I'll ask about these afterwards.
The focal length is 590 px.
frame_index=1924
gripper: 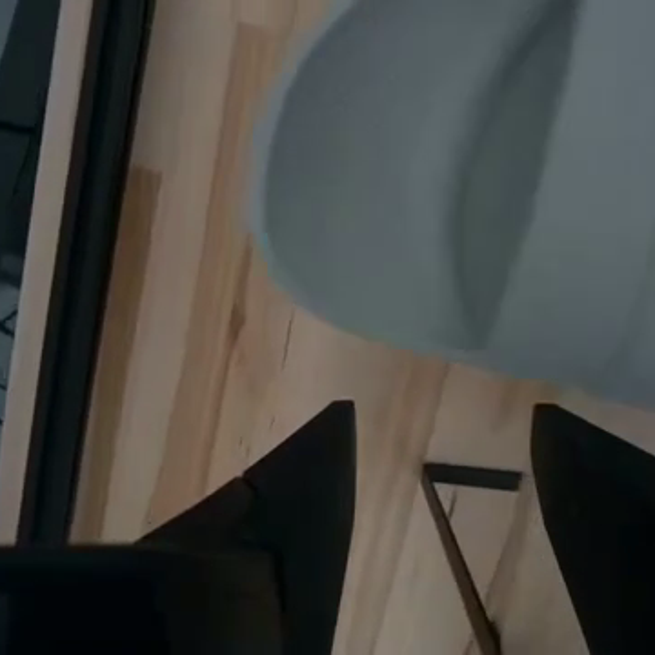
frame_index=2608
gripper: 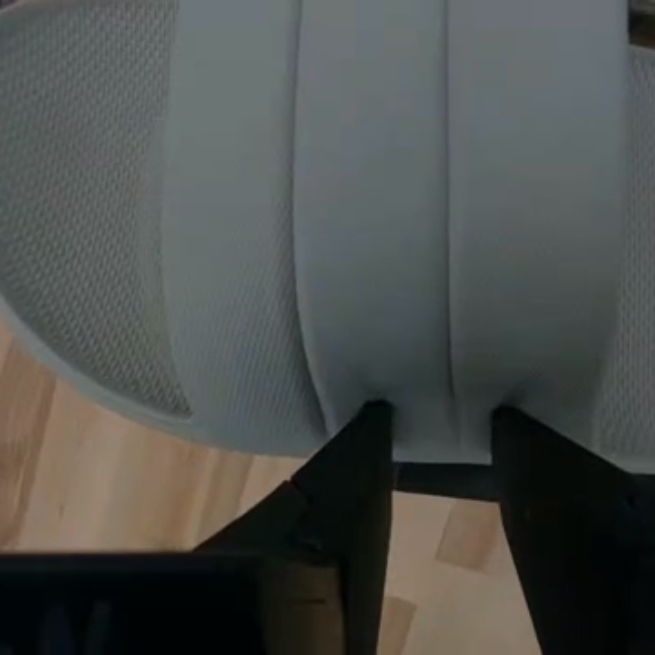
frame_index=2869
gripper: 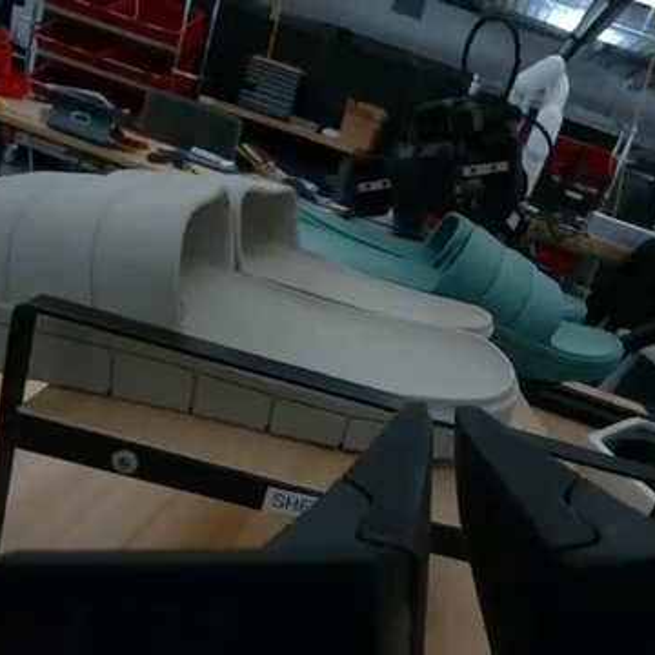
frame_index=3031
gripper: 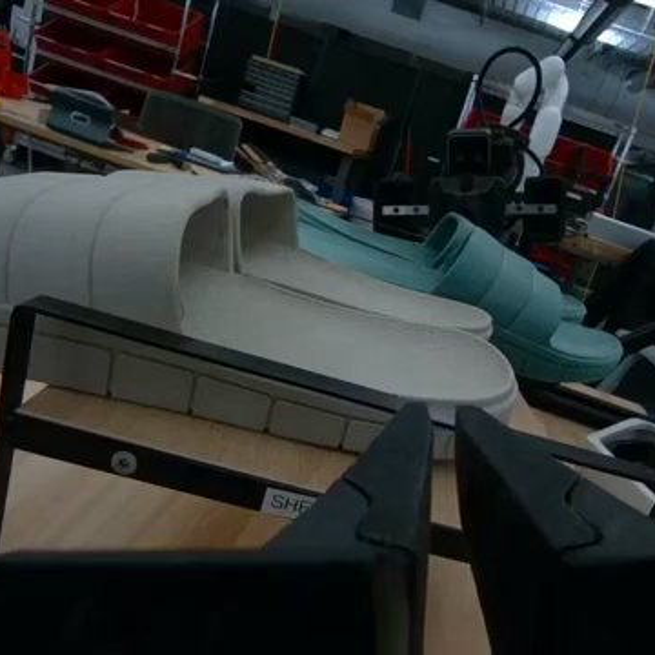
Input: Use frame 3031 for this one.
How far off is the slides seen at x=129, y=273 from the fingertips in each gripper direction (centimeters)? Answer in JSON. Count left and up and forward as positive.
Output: {"left_cm": 8.6, "up_cm": 1.3, "forward_cm": 7.0}
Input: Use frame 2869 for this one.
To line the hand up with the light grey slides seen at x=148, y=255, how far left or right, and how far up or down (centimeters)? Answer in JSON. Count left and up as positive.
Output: {"left_cm": 8.1, "up_cm": 1.8}
